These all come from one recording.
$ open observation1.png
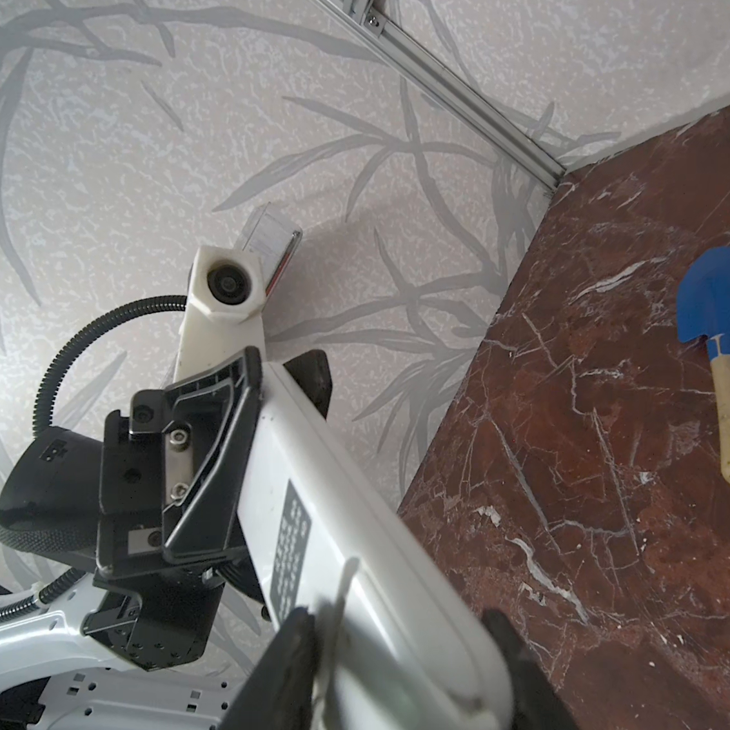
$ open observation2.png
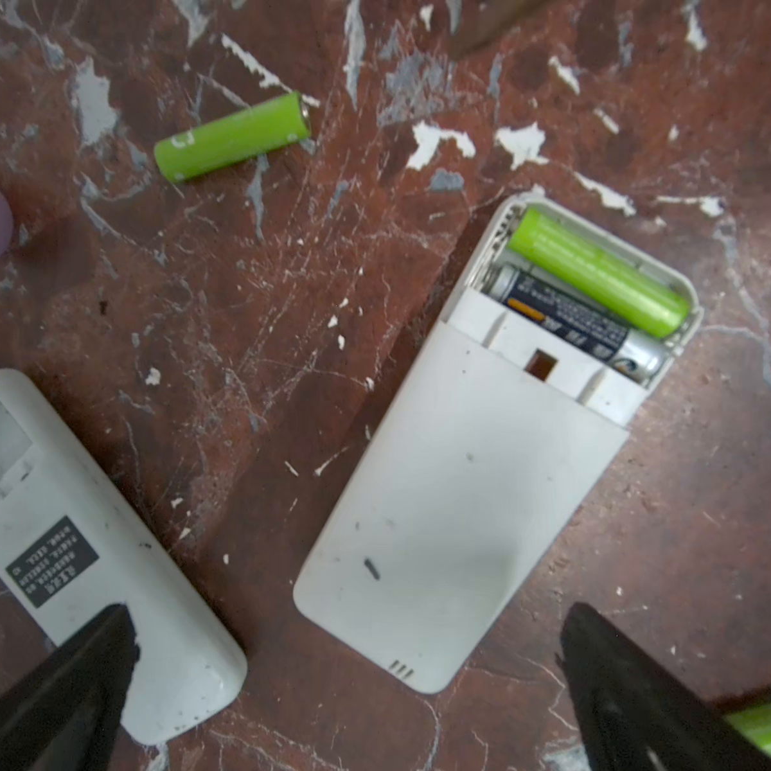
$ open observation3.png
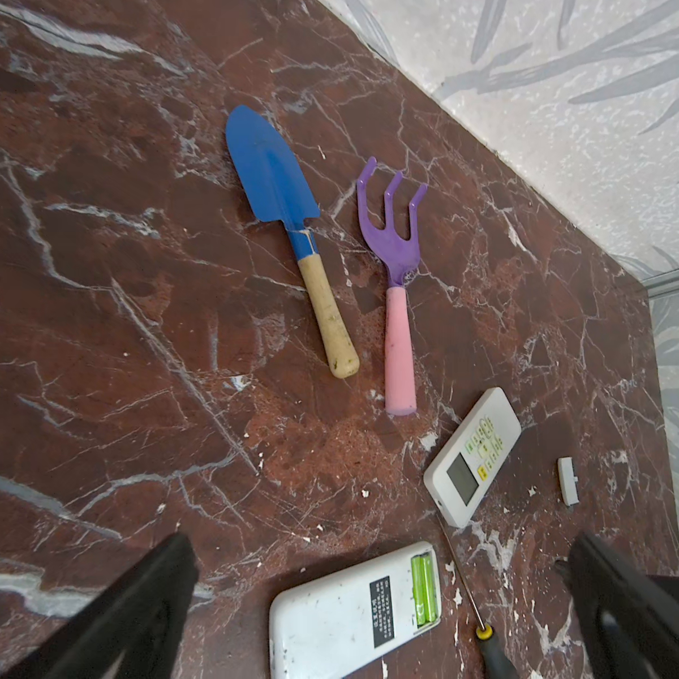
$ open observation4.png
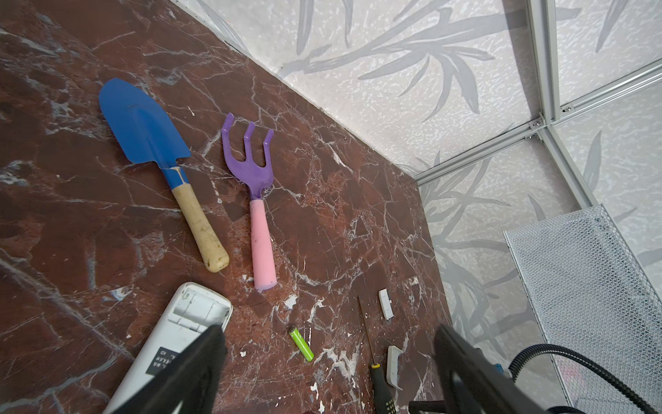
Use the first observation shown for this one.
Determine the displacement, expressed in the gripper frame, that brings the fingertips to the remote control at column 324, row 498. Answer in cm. Shift 1.3 centimetres to the left, 2.3 centimetres up and 1.2 centimetres forward.
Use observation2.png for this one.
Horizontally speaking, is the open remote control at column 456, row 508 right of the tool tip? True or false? true
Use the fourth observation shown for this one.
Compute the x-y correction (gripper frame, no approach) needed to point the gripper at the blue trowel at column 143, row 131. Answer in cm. 18.4 centimetres to the left and 4.6 centimetres up, then it's aligned.
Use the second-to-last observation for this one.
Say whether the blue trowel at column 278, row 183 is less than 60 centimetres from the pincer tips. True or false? true
